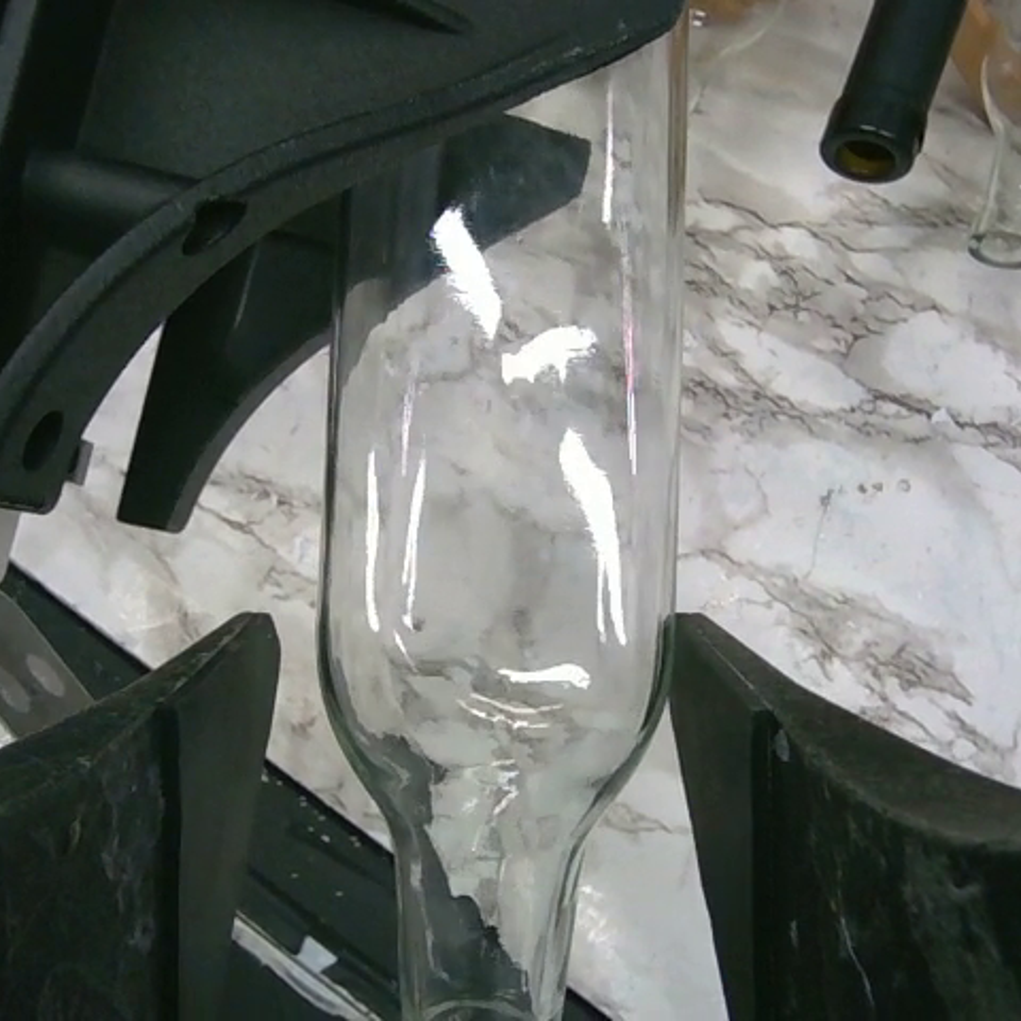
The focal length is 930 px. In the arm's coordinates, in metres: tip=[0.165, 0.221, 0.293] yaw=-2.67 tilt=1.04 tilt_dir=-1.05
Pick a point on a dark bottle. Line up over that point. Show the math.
Dark bottle: at (875, 132)
Going straight down, the gripper lands at: (474, 633)
Error right in the image ≈ 0.109 m
Error up in the image ≈ 0.153 m
Image right, in the arm's axes = (cos(yaw), sin(yaw)) = (cos(-2.67), sin(-2.67)) = (-0.891, -0.454)
Image up, in the arm's axes = (-sin(yaw), cos(yaw)) = (0.454, -0.891)
Move = error right × image right + error up × image up = 0.109 × (-0.891, -0.454) + 0.153 × (0.454, -0.891) = (-0.028, -0.186) m
New position = tip + move = (0.165, 0.221) + (-0.028, -0.186) = (0.137, 0.035) m
Length of the move = √((-0.028)² + (-0.186)²) = 0.188 m
Lined up already (within 0.02 m)? 0.188 ≥ 0.02, so no
